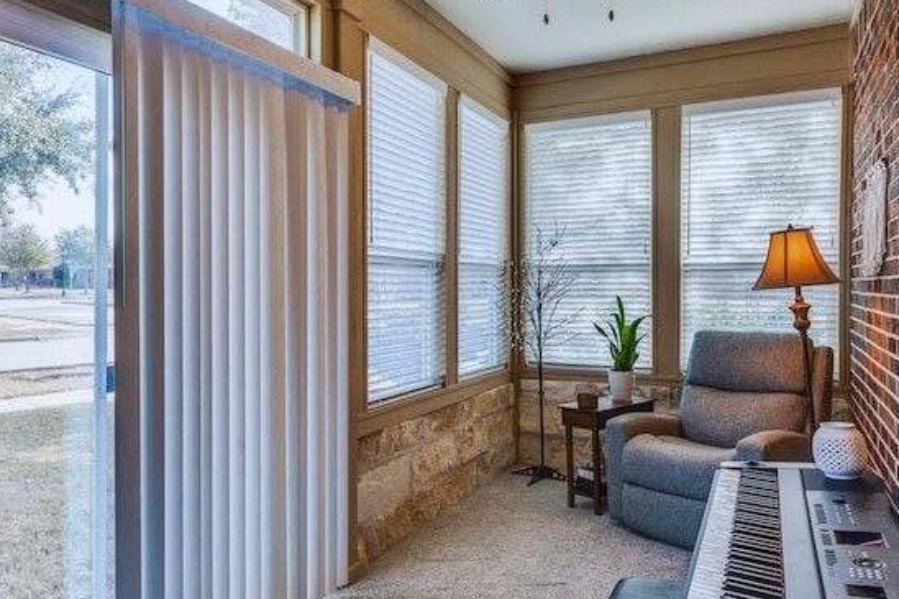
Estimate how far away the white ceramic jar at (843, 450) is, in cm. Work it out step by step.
Endpoints: (840, 421), (840, 480)
Real size ≈ 16.8 cm
Size in pixels = 480 - 421 = 59 px
Focal length ≈ 660 px
Distance = focal length * real size / size in pixels = 660 * 16.8 / 59 = 187.9 cm
